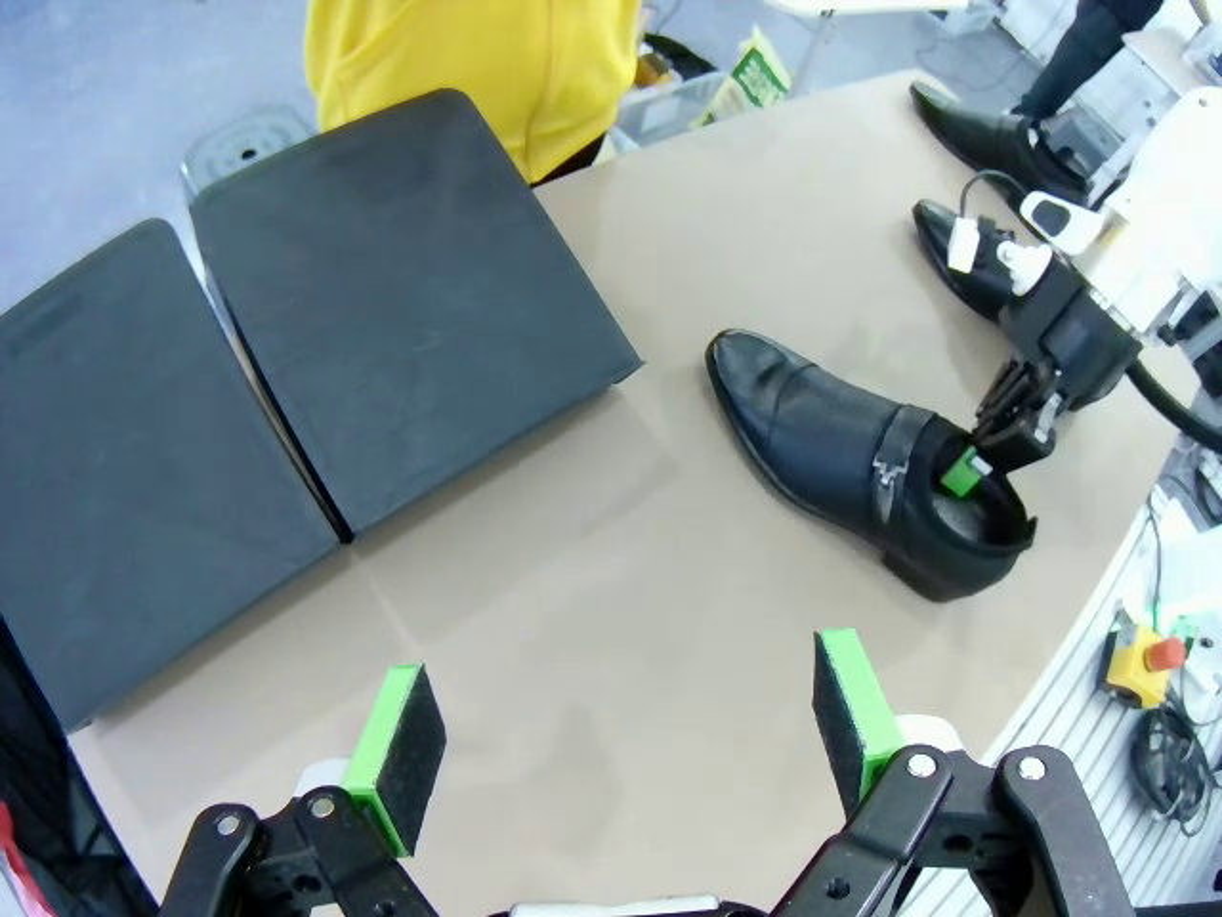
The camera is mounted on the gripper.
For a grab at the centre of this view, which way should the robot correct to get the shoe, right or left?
right

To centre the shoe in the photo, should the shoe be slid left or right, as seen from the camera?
left

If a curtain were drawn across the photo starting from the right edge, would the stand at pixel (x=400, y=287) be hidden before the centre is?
no

